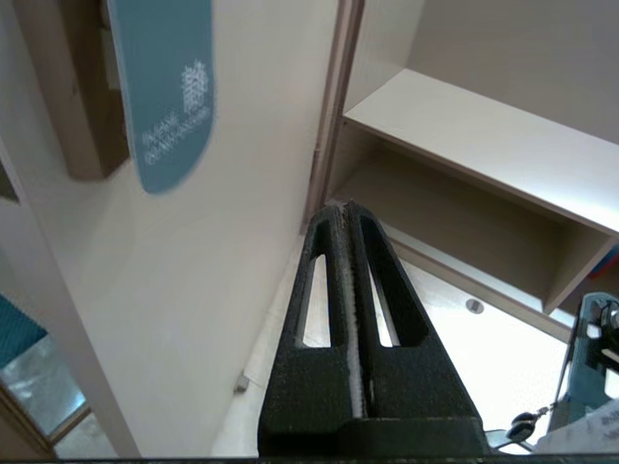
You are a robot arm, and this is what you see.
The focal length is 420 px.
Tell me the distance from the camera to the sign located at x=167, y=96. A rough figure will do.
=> Roughly 23 centimetres from the viewpoint.
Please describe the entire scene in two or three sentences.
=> A black two-fingered gripper with its fingers together extends into the centre of the view, in front of a pale open shelf unit. On the left is a large white panel, with a teal hanging tag bearing white text and a snowflake-like design near the top. Part of another piece of equipment with cables appears at the lower right, above a pale, shiny surface.
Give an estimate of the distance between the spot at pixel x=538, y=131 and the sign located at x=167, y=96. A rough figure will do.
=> Straight line: 125 centimetres.
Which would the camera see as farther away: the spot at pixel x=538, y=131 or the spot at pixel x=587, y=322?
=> Looks like the spot at pixel x=538, y=131.
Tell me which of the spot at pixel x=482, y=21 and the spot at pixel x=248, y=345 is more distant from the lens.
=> The spot at pixel x=482, y=21 is the farther one.
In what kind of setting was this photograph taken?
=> It was taken indoors, beside pale, panelled furniture with open shelving.
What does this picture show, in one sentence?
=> The picture shows a black robotic gripper in front of a pale shelf unit and a white panel, with a teal tag hanging at the upper left.
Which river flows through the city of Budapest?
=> The Danube flows through Budapest.
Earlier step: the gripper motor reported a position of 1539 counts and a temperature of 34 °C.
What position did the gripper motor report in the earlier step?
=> 1539 counts
